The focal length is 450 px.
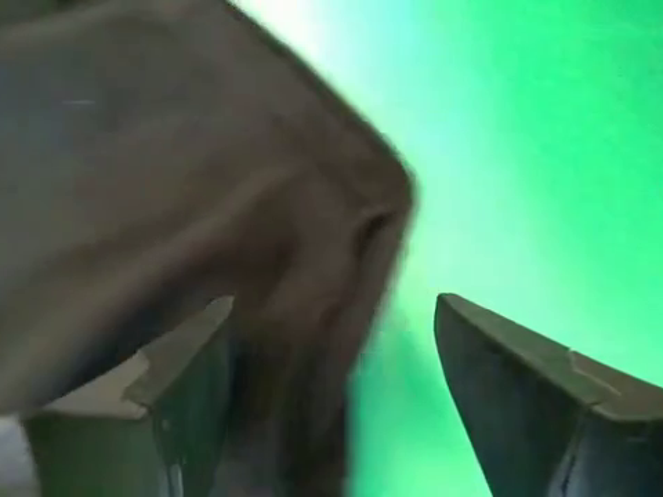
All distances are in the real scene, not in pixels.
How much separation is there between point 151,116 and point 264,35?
0.170 ft

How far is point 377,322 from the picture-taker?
149mm

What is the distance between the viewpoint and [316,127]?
16.0 cm

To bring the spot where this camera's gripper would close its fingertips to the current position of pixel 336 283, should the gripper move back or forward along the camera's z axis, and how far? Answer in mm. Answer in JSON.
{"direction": "forward", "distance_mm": 36}

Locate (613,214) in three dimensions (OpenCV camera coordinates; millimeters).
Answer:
(93, -11, 157)

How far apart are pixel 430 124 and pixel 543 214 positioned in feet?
0.161

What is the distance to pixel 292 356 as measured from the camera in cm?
13.7

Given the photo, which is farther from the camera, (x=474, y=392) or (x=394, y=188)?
(x=394, y=188)

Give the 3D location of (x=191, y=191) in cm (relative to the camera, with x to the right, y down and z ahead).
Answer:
(-4.8, -1.9, 14.9)

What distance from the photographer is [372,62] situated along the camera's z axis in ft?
0.551

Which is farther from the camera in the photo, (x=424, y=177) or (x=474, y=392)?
(x=424, y=177)

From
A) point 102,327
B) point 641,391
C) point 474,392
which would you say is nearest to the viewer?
point 641,391

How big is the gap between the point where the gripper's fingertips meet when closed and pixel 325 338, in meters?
0.033

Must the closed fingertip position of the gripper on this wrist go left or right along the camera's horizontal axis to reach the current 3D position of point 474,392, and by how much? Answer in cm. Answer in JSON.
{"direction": "right", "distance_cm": 2.7}

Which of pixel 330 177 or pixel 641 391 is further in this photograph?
pixel 330 177

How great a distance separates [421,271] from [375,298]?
0.019 meters

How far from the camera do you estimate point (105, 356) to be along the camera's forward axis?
131 millimetres

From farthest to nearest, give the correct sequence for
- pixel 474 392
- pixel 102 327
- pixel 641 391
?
pixel 102 327
pixel 474 392
pixel 641 391

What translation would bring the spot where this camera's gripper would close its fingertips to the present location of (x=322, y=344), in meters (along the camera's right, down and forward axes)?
(-0.004, 0.011, 0.030)

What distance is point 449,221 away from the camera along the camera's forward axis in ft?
0.513

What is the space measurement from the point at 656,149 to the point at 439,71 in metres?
0.078

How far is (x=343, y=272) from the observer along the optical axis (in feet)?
0.483

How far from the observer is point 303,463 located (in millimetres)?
135

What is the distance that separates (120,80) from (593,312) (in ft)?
0.585

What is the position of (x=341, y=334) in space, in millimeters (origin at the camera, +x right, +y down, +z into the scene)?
(3, 27, 143)

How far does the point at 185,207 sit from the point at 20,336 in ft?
0.212

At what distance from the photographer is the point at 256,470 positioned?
13.0cm
